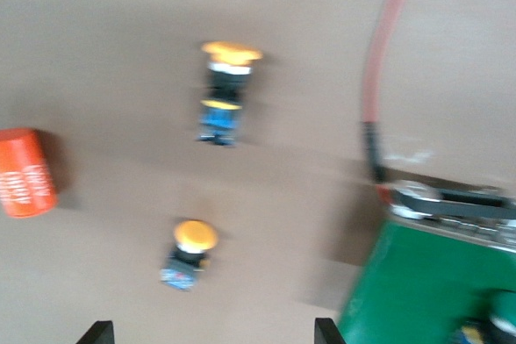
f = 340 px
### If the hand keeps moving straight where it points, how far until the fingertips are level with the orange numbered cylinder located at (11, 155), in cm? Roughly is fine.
16

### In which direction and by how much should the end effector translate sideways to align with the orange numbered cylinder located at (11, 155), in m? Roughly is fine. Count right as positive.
-0.20

